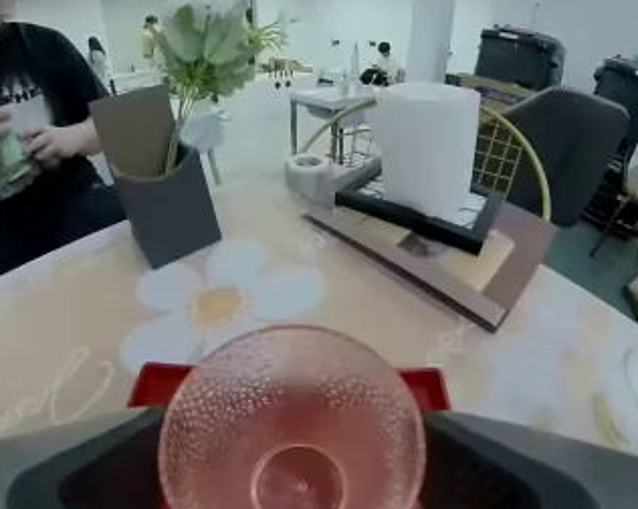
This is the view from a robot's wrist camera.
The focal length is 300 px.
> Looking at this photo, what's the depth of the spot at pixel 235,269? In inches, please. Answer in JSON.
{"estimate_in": 11.2}
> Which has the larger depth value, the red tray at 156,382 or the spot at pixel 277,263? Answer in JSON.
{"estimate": "spot at pixel 277,263"}
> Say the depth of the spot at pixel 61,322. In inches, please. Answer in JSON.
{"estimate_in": 8.7}
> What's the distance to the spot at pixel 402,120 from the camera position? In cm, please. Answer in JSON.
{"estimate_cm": 25.0}
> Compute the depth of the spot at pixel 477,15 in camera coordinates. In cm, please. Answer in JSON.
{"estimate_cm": 240.6}
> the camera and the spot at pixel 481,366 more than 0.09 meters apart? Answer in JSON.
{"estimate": true}
